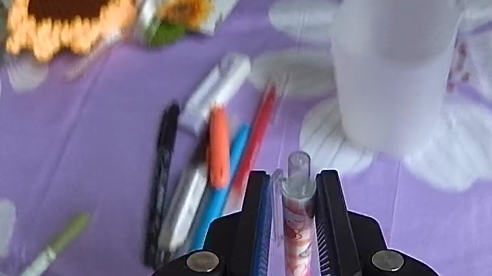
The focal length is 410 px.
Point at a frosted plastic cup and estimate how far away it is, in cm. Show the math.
Location: (392, 29)
Edge pixels: (332, 51), (447, 75)
Span in the image = sqrt((447 - 332)**2 + (75 - 51)**2) = 117 px
Real span ~ 6.5 cm
Distance = focal length * real span / span in the image = 410 * 6.5 / 117 = 22.8 cm
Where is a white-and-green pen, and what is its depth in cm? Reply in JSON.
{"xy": [79, 220], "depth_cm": 26.9}
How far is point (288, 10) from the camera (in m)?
0.392
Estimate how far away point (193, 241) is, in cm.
24.4
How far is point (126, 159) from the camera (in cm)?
30.5
